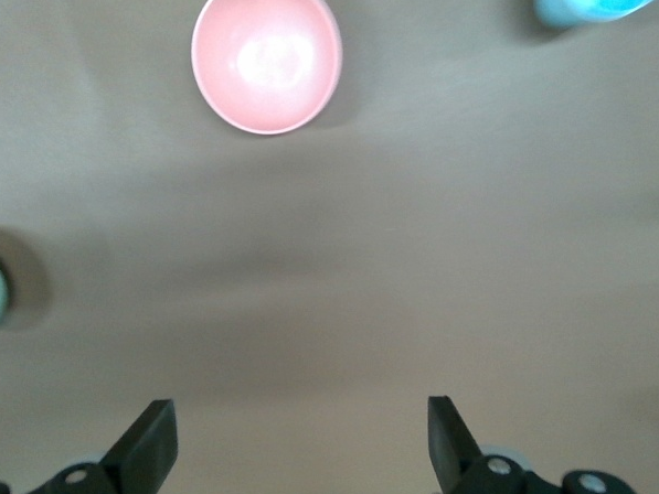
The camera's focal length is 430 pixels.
Depth of pixel <422, 387> from the viewer?
a. 531 mm
b. 1059 mm
c. 4212 mm
d. 2112 mm
Answer:
a
Which one's nearer, pixel <380, 196> or pixel <263, 366>?
a. pixel <380, 196>
b. pixel <263, 366>
Answer:
a
Work out how far pixel <28, 242> is from the camera's viewpoint.
a. 750 mm
b. 354 mm
c. 1090 mm
d. 515 mm
Answer:
d
Check which of pixel <289, 60> and pixel <431, 480> is farther from the camera.
a. pixel <431, 480>
b. pixel <289, 60>
Answer:
a
Say the depth of pixel <609, 122>.
a. 286 mm
b. 426 mm
Answer:
b
Please estimate how far pixel <422, 387> lies from pixel <28, 242>.
a. 514 mm
b. 309 mm
c. 855 mm
d. 186 mm
Answer:
a
Estimate how far pixel <289, 60> lies from pixel <609, 122> in the physical scene.
a. 329 mm
b. 113 mm
c. 193 mm
Answer:
a
Please estimate how far pixel <380, 196> lies from pixel <431, 480>.
a. 393 mm
b. 235 mm
Answer:
a
